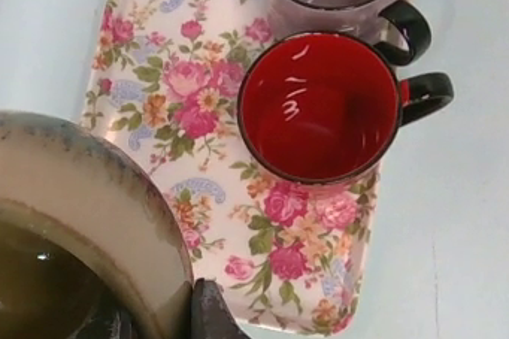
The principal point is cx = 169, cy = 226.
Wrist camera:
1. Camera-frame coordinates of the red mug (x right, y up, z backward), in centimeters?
(10.2, 8.2, -38.8)
